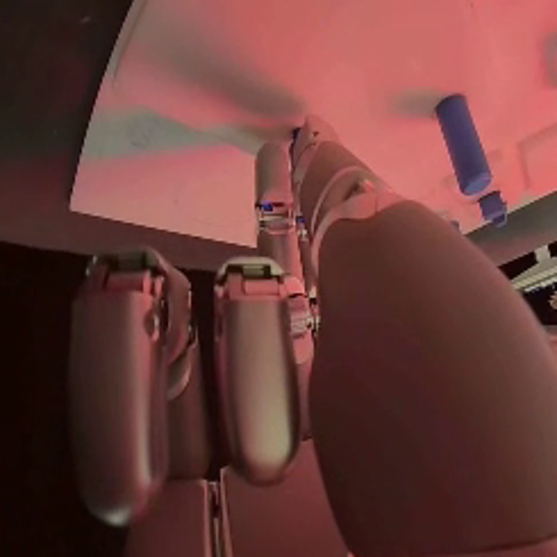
Q: From the spot at pixel x=105, y=192, how far is the spot at pixel x=373, y=135?
[A] 9.4 cm
[B] 31.4 cm
[C] 17.2 cm
A: C
Q: How far does the spot at pixel x=539, y=155 lie from the point of view of this shot?
[A] 17.1 cm
[B] 33.4 cm
A: A
Q: Say the depth of the spot at pixel x=105, y=192.
[A] 19.0 cm
[B] 40.8 cm
A: A
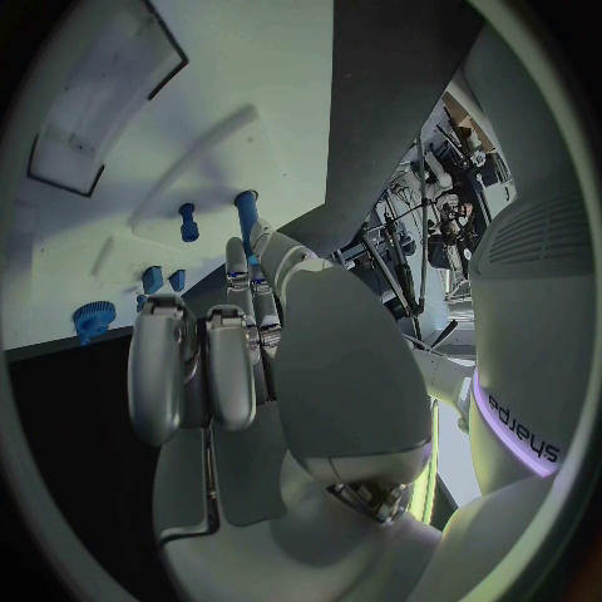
Q: From the spot at pixel x=188, y=253, how far is the spot at pixel x=149, y=285?
[A] 5.1 cm
[B] 2.3 cm
A: A
Q: How far does the spot at pixel x=149, y=285 lie from the point of view of this shot?
[A] 19.7 cm
[B] 13.3 cm
[C] 43.0 cm
[D] 29.1 cm
A: B
Q: Say the depth of the spot at pixel x=178, y=257.
[A] 9.0 cm
[B] 3.1 cm
[C] 5.3 cm
[D] 15.4 cm
A: D
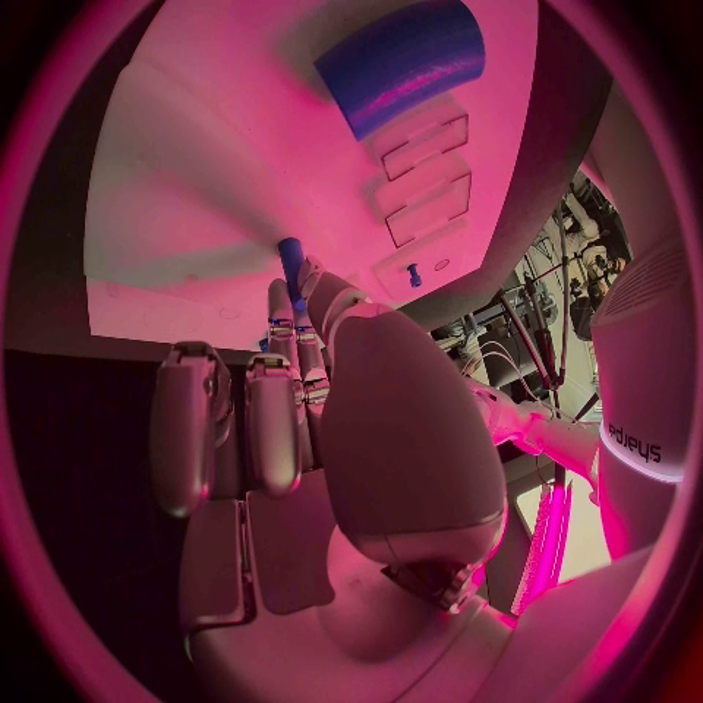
Q: From the spot at pixel x=245, y=145, how far is the spot at pixel x=292, y=236?
[A] 12.9 cm
[B] 6.7 cm
A: B
Q: How far does the spot at pixel x=459, y=205 lie from the point of view of this shot?
[A] 24.6 cm
[B] 5.9 cm
[C] 2.9 cm
[D] 12.1 cm
A: D
Q: Say the depth of the spot at pixel x=292, y=236.
[A] 13.4 cm
[B] 8.5 cm
A: A
